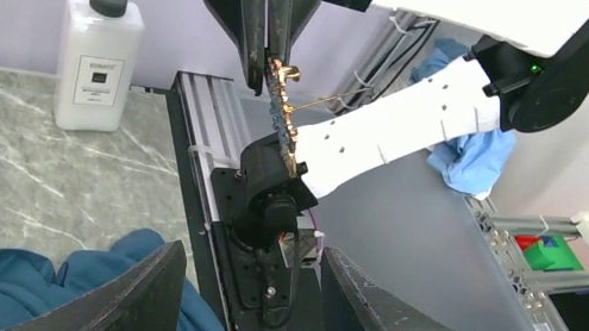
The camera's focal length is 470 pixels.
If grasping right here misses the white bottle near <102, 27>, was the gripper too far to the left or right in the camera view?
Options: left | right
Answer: right
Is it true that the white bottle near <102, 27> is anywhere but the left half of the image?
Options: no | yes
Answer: no
